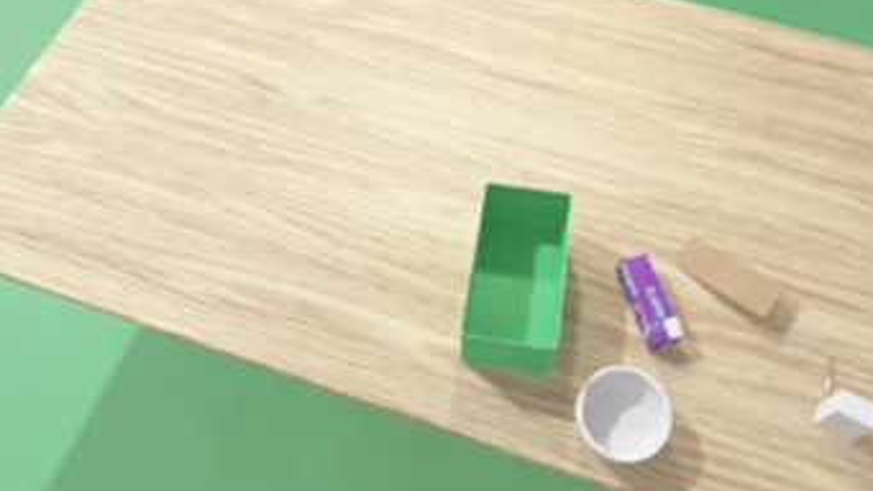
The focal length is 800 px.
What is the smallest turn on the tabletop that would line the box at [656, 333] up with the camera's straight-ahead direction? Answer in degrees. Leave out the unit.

13

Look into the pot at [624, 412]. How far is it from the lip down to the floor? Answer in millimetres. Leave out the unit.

59

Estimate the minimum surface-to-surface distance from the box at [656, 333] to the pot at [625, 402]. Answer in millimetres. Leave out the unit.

54

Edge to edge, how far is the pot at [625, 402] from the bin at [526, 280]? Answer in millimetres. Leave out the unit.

55

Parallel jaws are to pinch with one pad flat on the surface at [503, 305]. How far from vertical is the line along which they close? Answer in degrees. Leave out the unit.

0

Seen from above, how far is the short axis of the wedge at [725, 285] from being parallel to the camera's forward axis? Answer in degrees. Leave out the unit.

43

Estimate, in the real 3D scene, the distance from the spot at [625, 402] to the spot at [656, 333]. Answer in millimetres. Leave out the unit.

107

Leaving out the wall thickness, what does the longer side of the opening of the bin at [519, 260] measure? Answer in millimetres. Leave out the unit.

235

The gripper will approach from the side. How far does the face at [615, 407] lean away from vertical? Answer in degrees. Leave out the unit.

90

